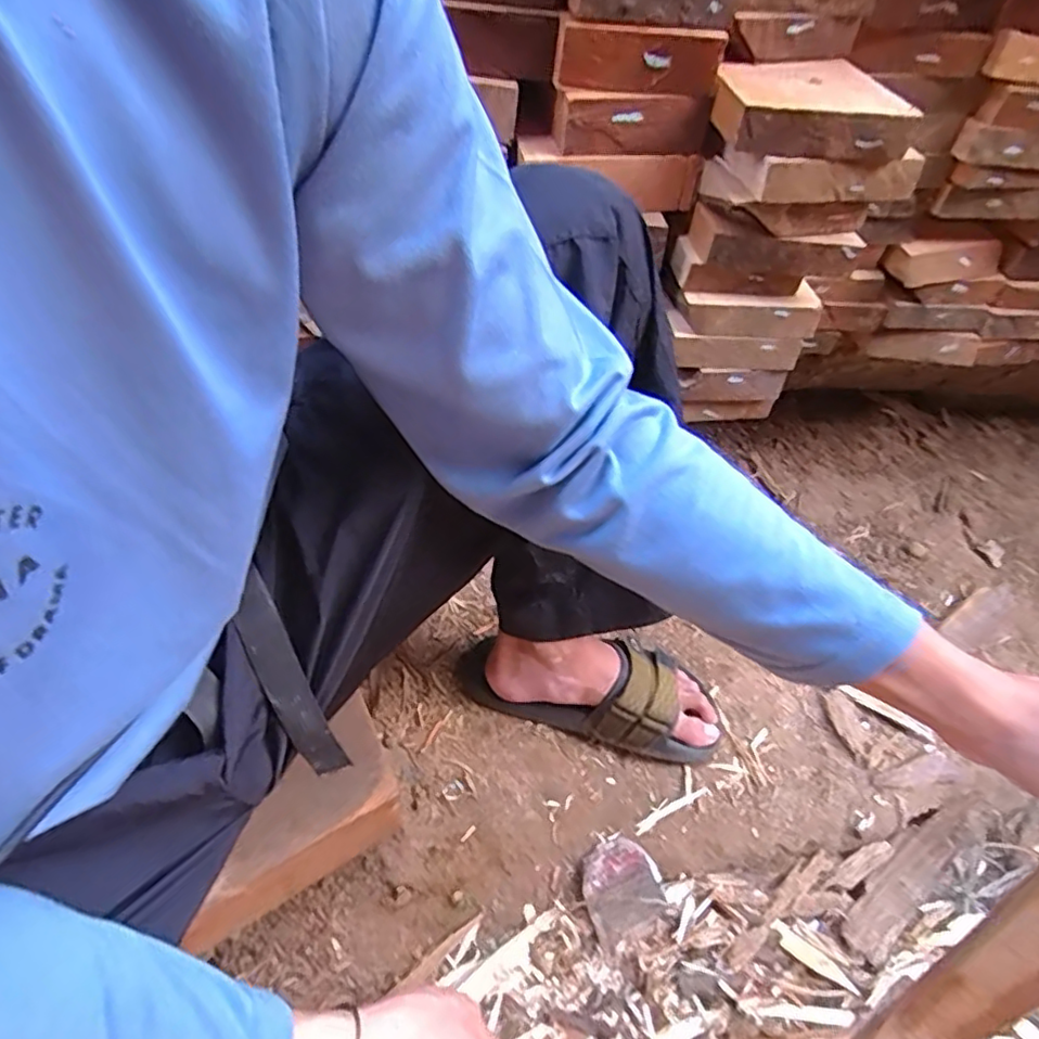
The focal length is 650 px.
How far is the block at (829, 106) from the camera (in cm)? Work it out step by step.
Opposite edges: (714, 98), (922, 118)
Real size: about 15.9 cm
Size in the image = sqrt((922 - 714)^2 + (118 - 98)^2) = 209 px
Depth = focal length * real size / size in the image = 650 * 15.9 / 209 = 49.4 cm
